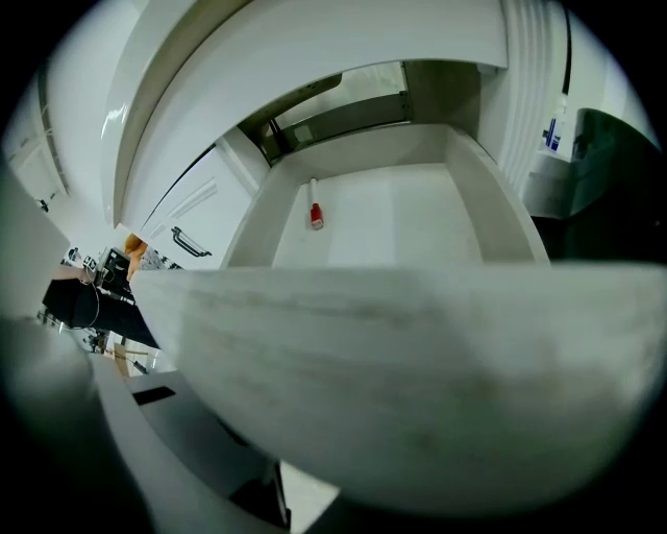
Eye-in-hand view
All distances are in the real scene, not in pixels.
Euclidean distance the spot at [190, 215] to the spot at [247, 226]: 21.3 centimeters.
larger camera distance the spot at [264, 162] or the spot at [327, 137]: The spot at [327, 137].
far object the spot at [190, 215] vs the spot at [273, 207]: The spot at [190, 215].
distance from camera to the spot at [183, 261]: 48.6 centimeters.
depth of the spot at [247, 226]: 16.5 centimeters.
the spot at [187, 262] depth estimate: 48.8 centimeters.
